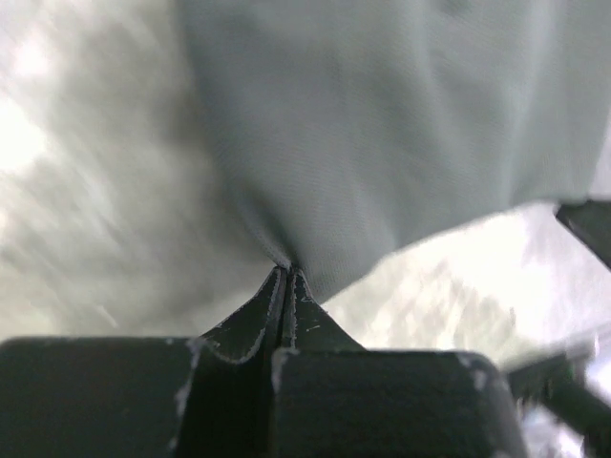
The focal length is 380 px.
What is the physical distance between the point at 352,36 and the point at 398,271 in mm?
135

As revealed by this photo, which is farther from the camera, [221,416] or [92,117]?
[92,117]

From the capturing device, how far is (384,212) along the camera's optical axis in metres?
0.165

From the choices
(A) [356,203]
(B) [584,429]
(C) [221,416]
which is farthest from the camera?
(B) [584,429]

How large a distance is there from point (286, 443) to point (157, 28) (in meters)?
0.116

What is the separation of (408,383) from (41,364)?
1.25 inches

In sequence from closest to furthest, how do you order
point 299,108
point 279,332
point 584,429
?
1. point 279,332
2. point 299,108
3. point 584,429

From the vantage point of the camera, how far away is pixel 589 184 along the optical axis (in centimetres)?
21.2

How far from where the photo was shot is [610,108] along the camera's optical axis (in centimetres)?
19.8

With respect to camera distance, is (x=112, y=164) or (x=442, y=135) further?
(x=442, y=135)

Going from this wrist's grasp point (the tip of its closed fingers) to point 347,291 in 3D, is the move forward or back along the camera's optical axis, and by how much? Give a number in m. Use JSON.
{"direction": "forward", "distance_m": 0.055}

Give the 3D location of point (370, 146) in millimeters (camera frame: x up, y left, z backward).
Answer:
(34, -27, -150)

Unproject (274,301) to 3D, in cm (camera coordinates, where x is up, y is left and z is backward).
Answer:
(-2.0, 0.8, -10.5)

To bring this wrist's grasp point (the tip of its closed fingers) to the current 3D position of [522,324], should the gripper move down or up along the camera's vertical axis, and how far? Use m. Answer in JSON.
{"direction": "down", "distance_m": 0.073}

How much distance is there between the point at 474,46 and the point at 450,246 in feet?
0.395

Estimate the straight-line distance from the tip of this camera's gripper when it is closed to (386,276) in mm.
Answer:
85

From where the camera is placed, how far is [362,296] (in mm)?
213

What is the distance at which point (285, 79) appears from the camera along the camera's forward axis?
0.126 metres

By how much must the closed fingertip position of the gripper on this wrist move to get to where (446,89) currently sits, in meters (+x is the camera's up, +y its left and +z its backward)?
(0.077, -0.065, -0.005)

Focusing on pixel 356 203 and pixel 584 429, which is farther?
pixel 584 429

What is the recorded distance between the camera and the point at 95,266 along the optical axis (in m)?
0.130

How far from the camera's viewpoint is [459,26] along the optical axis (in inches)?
5.75

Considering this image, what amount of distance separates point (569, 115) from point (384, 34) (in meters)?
0.129

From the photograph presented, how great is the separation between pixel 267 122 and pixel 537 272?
0.972ft

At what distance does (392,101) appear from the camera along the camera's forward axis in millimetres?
145

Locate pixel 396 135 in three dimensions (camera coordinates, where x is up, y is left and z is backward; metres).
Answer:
(0.039, -0.038, -0.152)

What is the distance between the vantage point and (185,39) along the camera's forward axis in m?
0.112
